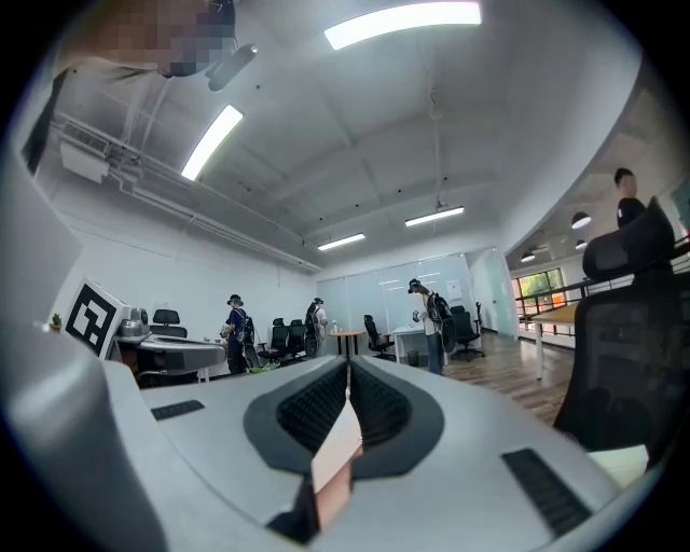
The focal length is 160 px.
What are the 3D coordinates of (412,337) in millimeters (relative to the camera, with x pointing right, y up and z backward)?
(1542, -1511, -3654)

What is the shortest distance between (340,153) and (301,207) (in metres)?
1.72

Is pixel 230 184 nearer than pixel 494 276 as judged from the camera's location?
Yes

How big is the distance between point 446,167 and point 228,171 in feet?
14.30

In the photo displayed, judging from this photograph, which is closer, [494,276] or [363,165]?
[363,165]

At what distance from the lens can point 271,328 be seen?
3705 mm

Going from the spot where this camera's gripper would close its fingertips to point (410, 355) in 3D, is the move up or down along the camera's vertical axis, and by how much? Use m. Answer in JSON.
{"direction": "down", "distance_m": 1.554}

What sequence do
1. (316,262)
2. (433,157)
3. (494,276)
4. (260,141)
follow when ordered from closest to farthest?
(260,141)
(433,157)
(494,276)
(316,262)

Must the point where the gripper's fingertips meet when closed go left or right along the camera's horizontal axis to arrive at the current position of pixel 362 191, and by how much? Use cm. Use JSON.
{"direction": "right", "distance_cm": 32.8}

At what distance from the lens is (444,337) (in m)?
1.97

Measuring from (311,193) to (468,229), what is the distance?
406.8 cm

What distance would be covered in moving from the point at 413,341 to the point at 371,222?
3309 mm

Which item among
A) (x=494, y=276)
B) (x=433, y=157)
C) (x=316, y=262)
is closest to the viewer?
(x=433, y=157)

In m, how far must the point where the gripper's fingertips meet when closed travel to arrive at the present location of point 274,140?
3.21

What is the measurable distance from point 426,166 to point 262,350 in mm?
5375

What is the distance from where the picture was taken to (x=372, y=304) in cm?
439.7

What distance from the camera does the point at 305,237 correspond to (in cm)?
464.0

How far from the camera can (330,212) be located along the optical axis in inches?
162.35

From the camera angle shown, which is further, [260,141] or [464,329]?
[464,329]

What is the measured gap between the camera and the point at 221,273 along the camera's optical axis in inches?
117.55

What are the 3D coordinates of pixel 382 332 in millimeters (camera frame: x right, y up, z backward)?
(883, -1503, -4112)

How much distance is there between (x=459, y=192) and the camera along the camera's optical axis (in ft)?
10.52

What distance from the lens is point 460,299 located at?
3404mm

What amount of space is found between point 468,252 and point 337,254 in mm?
3773

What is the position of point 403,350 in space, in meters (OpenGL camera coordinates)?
(1.343, -1.839, -3.654)

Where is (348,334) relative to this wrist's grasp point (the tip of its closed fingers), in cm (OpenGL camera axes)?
(0.9, -134.8, -361.5)

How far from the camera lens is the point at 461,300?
3.39 meters
